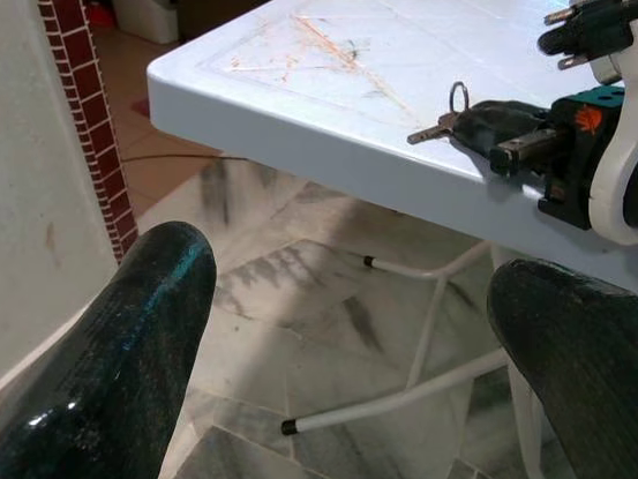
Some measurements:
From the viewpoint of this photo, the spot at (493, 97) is 354 mm away.
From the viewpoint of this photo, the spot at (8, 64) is 634 mm away.
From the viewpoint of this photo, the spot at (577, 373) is 73 mm away.
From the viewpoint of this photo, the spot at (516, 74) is 397 mm away.
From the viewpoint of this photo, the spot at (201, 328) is 95 mm away.
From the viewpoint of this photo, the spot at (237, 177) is 1372 mm away.
